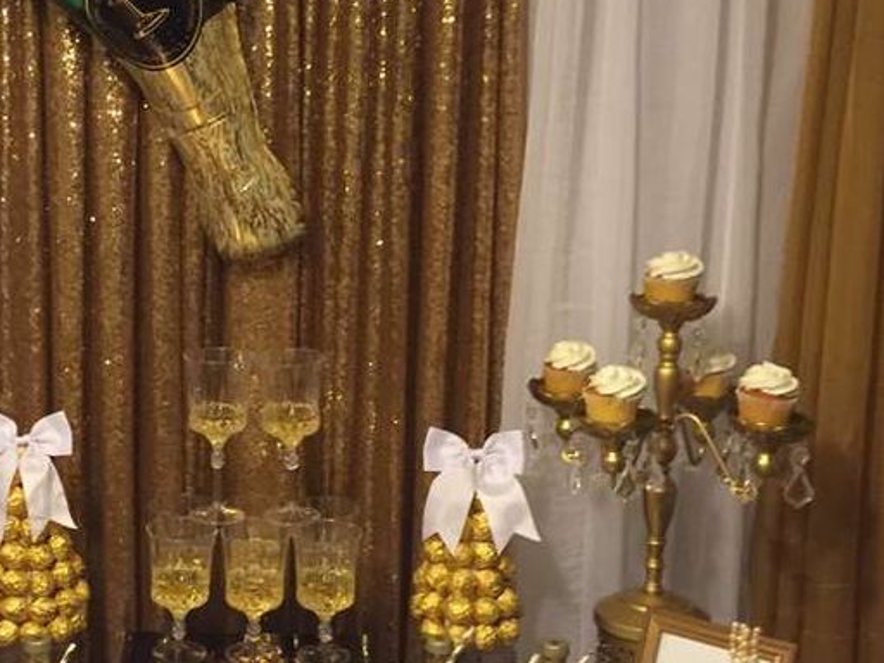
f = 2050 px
Say the depth of the gold candelabra @ 656,472. No need to be exact. Maybe 220 cm.
Depth estimate for the white ribbon bow @ 30,468, please. No need to be exact. Around 208 cm.
the camera and the surface at 831,618 less than 100 cm apart? no
